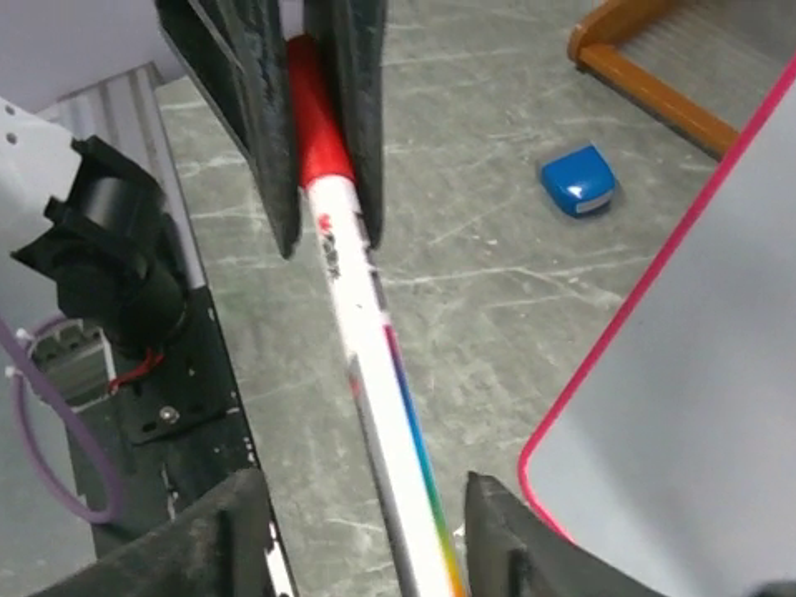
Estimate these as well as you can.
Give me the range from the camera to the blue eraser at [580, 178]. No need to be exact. Approximately 21 in.
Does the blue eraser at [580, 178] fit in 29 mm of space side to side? No.
